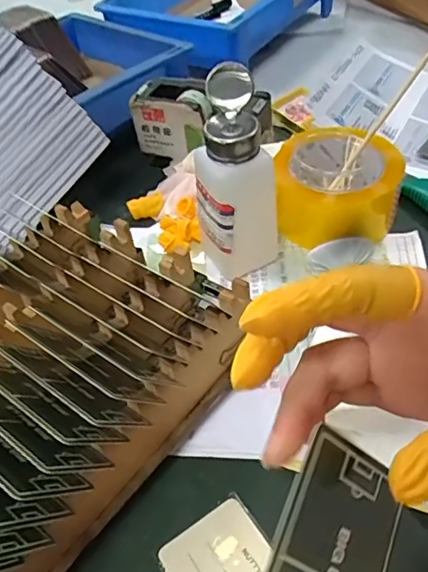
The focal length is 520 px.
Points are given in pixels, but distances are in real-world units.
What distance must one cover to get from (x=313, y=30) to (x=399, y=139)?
0.300 m

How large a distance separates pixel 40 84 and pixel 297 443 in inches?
14.99

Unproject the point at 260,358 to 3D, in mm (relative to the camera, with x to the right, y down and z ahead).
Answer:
(17, 26, 188)

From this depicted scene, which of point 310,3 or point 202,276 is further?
point 310,3

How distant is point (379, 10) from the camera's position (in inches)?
30.08

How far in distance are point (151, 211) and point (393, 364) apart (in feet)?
1.093

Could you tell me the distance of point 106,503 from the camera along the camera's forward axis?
11.67 inches

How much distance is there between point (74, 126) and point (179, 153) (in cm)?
11.2

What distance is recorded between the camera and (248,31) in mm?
607

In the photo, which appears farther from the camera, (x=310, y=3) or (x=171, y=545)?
(x=310, y=3)

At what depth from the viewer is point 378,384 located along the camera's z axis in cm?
21.6

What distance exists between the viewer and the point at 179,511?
309 mm

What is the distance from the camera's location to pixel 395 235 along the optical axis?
1.478ft

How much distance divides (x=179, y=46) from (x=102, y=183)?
171mm

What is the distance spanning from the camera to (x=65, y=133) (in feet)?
1.516

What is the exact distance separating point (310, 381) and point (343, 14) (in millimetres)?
742

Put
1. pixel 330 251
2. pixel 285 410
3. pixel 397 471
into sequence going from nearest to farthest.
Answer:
pixel 397 471 < pixel 285 410 < pixel 330 251

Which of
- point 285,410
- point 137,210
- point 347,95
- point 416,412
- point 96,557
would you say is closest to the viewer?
point 285,410

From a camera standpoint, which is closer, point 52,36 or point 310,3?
point 52,36

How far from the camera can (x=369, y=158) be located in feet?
1.533

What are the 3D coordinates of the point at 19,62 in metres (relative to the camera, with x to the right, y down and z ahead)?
(-0.156, -0.180, 0.424)

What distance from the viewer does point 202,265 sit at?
0.443m

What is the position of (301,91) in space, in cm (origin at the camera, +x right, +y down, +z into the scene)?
(10.3, -22.8, 61.0)
